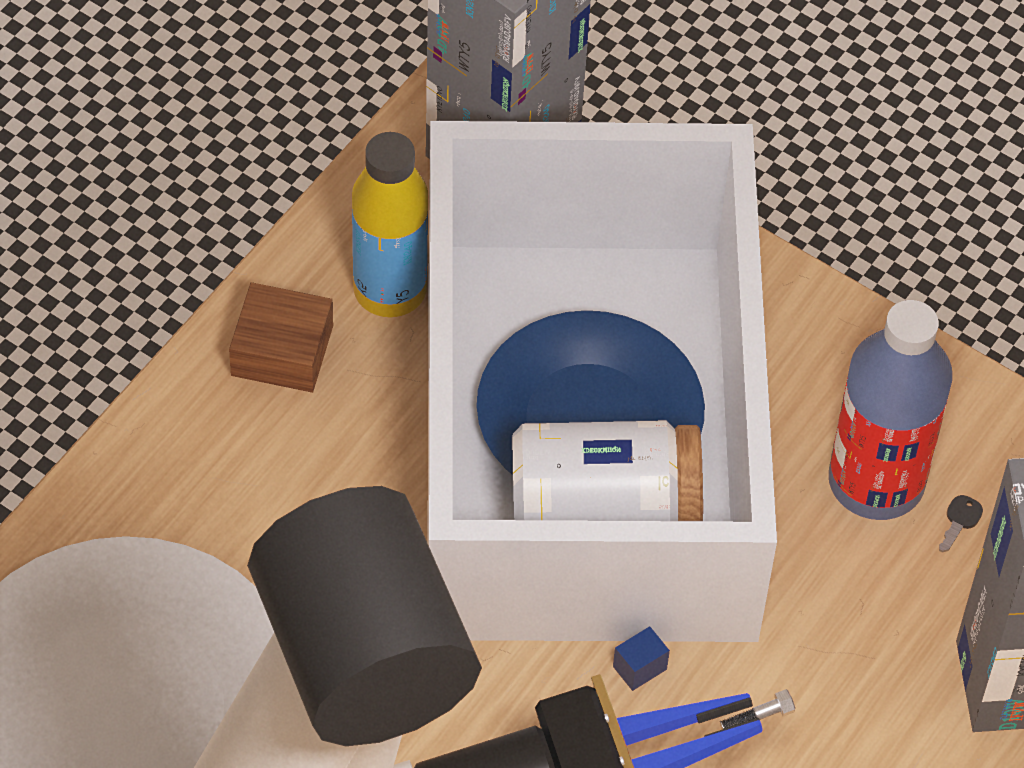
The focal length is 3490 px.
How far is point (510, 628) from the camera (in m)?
2.094
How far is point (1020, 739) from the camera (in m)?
2.080
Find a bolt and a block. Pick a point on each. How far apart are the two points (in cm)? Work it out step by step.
Bolt: at (763, 710), depth ≈ 194.1 cm
Block: at (281, 337), depth ≈ 218.1 cm
Gap in the image plane ≈ 35.3 cm
Depth gap = 218.1 − 194.1 = 24.0 cm
Distance = √(gap in the image plane² + depth gap²) = √(35.3² + 24.0²) = 42.7 cm
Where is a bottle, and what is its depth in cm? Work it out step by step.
Location: (390, 228)
Edge pixels: (352, 224), (427, 224)
Apparent size = 427 − 352 = 75 px
Actual size ≈ 4.6 cm
Distance from the camera = focal length × actual size ÷ apparent size = 3490 × 4.6 ÷ 75 = 214.1 cm
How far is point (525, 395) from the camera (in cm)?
219.1
